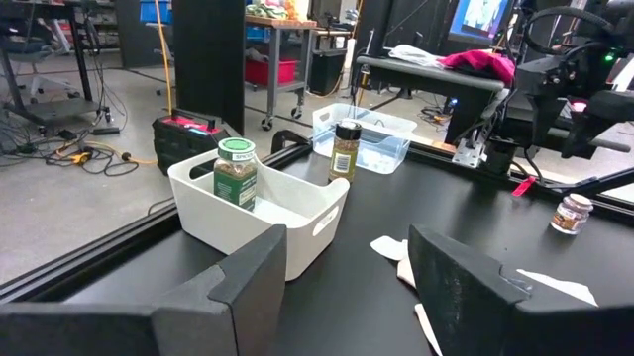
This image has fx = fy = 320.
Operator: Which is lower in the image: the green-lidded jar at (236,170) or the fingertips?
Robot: The fingertips
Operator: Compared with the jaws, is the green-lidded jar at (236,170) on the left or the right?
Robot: Left
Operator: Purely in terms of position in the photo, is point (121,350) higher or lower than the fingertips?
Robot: Lower
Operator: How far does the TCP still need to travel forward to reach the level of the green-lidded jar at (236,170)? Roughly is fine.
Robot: 27 cm
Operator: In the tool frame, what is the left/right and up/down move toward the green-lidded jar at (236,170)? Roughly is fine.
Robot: Left by 11 cm, down by 7 cm
